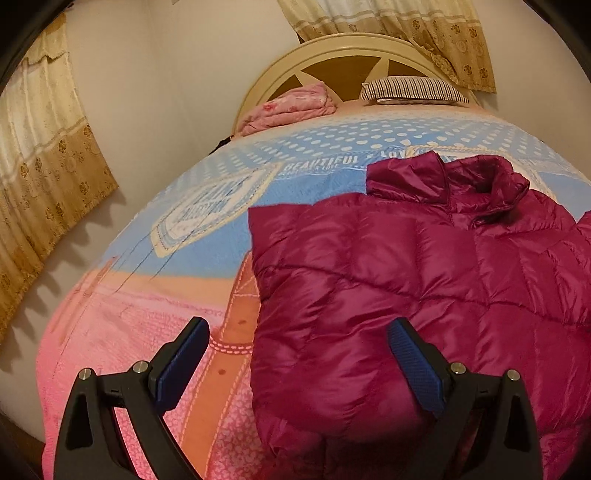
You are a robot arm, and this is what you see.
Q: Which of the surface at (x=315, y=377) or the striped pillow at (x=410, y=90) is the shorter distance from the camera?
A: surface at (x=315, y=377)
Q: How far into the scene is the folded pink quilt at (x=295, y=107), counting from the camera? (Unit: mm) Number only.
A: 1041
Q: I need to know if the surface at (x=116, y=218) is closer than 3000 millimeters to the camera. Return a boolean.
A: True
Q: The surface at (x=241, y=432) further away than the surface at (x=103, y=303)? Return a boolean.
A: False
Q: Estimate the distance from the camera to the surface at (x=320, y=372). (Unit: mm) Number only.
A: 103
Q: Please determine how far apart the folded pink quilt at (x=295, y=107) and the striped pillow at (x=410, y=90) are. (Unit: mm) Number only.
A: 658
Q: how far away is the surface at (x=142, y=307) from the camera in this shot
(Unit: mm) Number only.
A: 269
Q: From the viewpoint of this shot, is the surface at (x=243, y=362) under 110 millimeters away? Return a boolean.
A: False
